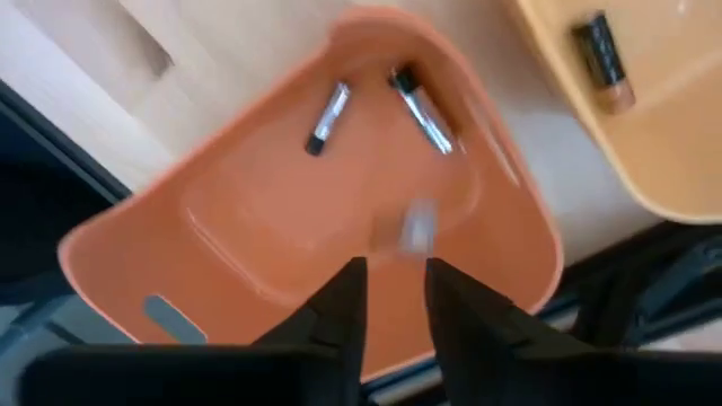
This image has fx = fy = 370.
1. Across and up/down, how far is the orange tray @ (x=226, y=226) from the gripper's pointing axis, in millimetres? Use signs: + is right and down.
-102, 43
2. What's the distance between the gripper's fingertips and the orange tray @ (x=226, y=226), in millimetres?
168
